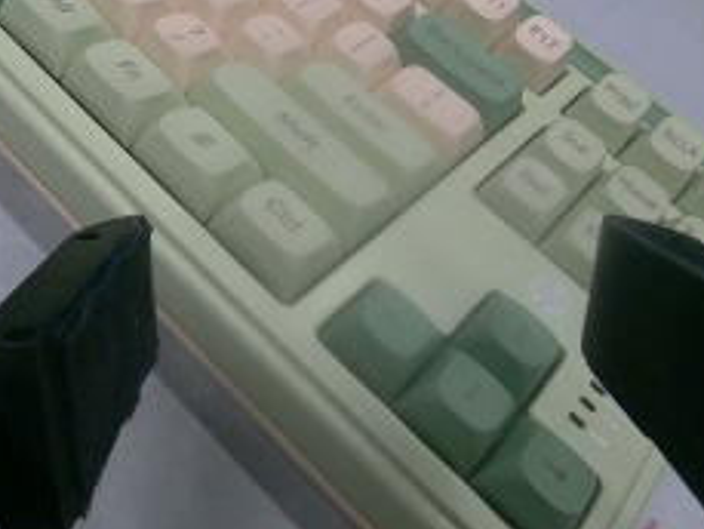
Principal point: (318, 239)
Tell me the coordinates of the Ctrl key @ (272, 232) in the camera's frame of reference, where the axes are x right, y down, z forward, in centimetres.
(-0.9, -0.1, 12.8)
